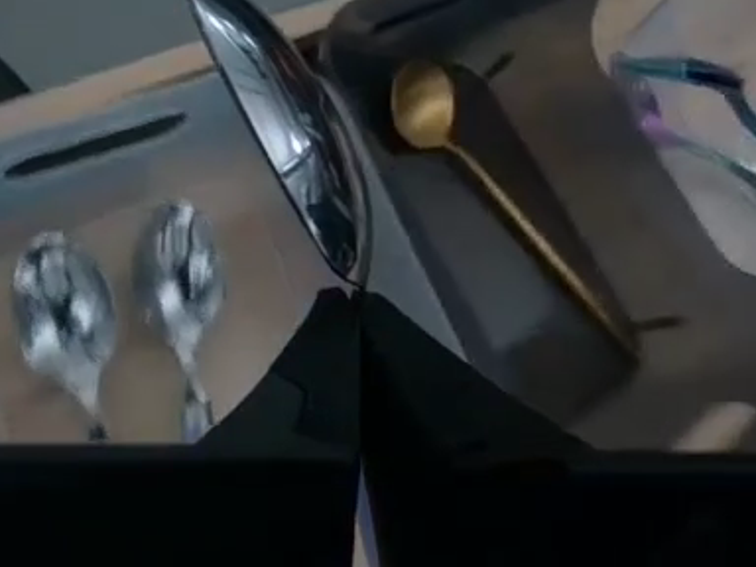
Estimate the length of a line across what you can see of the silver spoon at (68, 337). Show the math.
Physical span ≈ 6.1 cm
Opposite edges: (51, 233), (80, 402)
Span in the image = sqrt((80 - 51)^2 + (402 - 233)^2) = 171 px
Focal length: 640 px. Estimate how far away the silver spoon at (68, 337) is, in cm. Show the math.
Depth = focal length * physical span / span in the image = 640 * 6.1 / 171 = 22.8 cm
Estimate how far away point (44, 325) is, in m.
0.23
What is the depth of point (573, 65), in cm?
28.7
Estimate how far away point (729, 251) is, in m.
0.34
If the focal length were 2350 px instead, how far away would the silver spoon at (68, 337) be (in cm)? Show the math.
Depth = focal length * physical span / span in the image = 2350 * 6.1 / 171 = 83.8 cm
